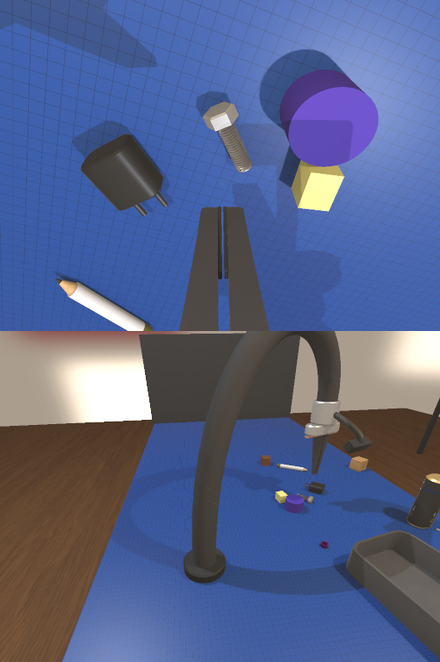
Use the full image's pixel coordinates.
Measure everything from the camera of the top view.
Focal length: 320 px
Operator: Camera-to-cylinder at (x=327, y=118) range?
a: 182 millimetres
b: 597 millimetres
c: 330 millimetres
Robot: a
Operator: Is the charger at (x=124, y=174) nearer than 100 millimetres to the camera or not?
a: Yes
b: No
Robot: b
Operator: Please report the distance between the lens and the bolt at (x=228, y=132).
a: 115 millimetres
b: 205 millimetres
Robot: b
Operator: Okay, the marker at (x=103, y=306) versus the block at (x=316, y=186): which one's closer to the camera?
a: the marker
b: the block
Robot: b
